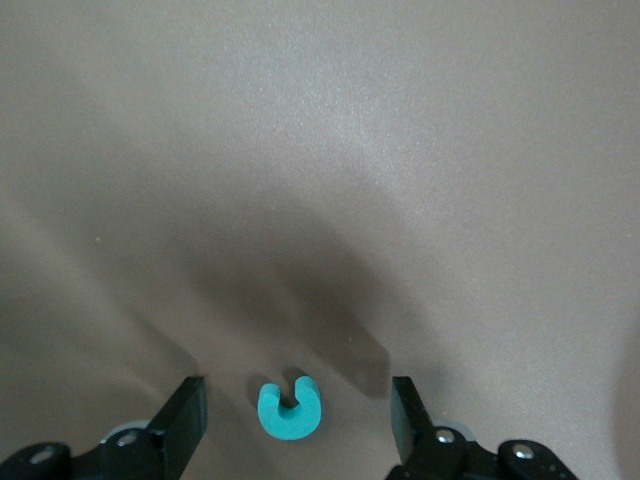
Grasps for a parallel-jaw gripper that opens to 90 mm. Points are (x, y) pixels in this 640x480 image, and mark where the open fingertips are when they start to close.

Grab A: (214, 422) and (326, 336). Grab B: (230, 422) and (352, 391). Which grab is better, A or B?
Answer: B

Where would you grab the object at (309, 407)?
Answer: [[233, 406], [346, 403]]

